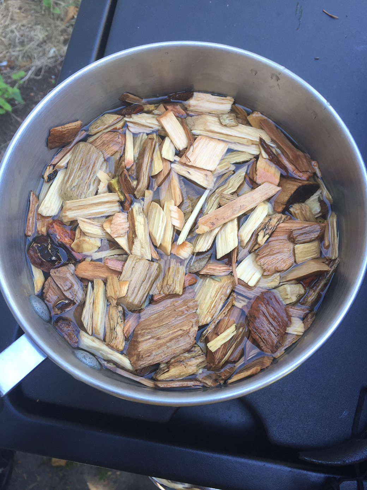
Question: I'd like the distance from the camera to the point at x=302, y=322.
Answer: 7.7 inches.

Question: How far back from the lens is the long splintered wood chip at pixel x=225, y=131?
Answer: 8.3 inches.

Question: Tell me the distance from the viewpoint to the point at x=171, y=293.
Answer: 7.8 inches.

